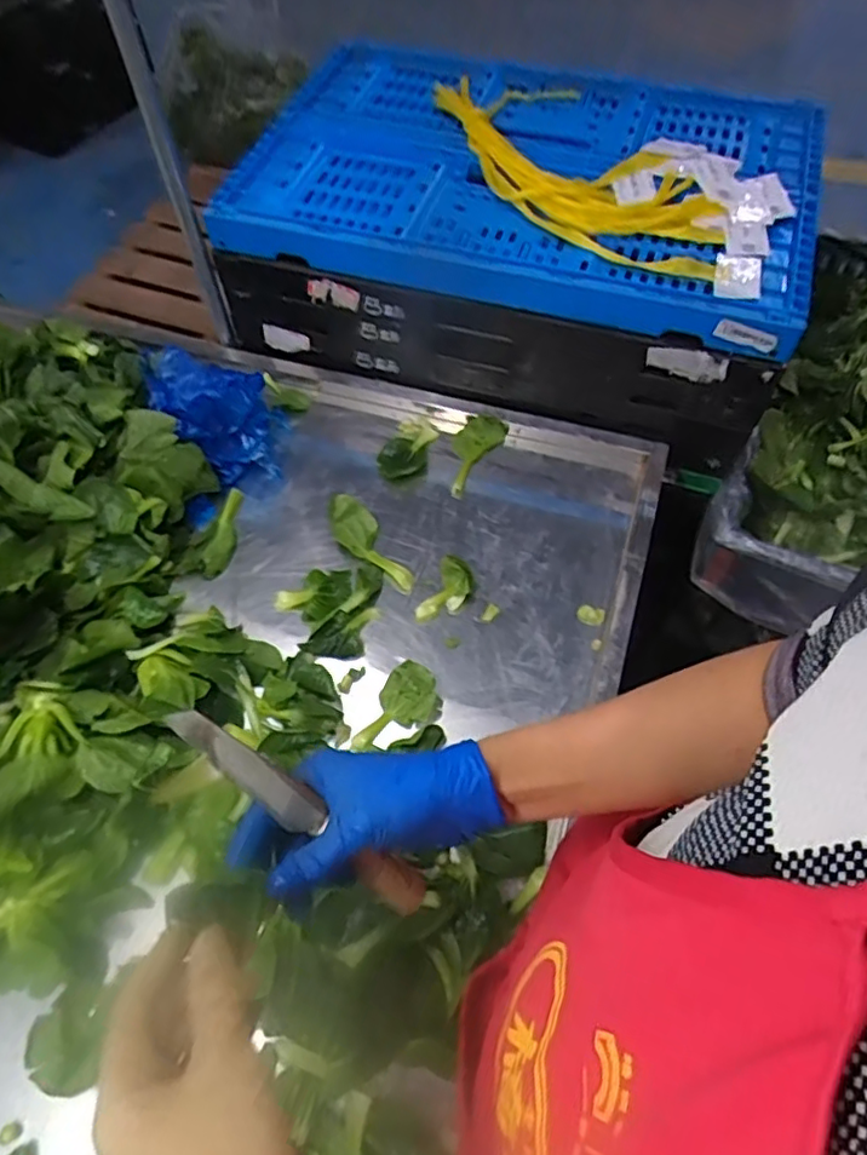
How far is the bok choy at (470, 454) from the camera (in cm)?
74.8
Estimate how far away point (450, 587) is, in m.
0.649
